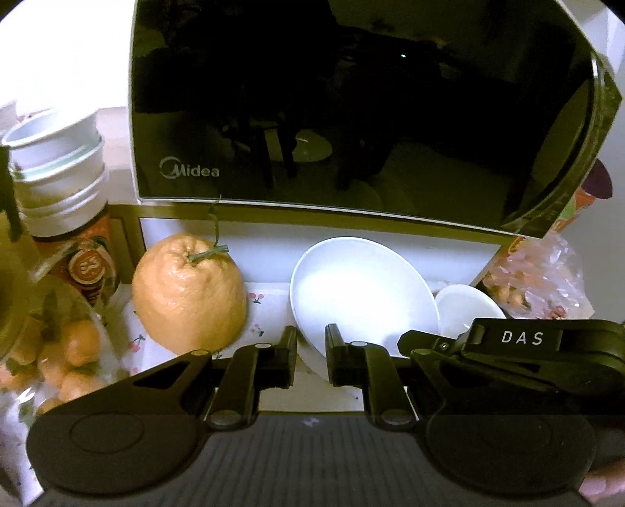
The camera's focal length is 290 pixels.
Please give distance of the surface at (x=333, y=164) from the surface at (x=483, y=65). Answer in inches. Answer in JSON.
Answer: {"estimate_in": 5.2}
The surface at (x=150, y=202) from the surface at (x=400, y=231), distance? Answer in inches. Answer in JSON.
Answer: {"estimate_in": 10.3}
Distance of the surface at (x=174, y=286) from the lens? Answer in inches. Answer in JSON.
Answer: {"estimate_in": 7.2}
Answer this for the image: the surface at (x=400, y=231) closer to the camera than the surface at (x=333, y=164)? Answer in JSON.
Answer: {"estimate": false}
How much is the distance from the surface at (x=174, y=286) to the surface at (x=383, y=229)? Answer in inches. Answer in JSON.
Answer: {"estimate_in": 8.7}
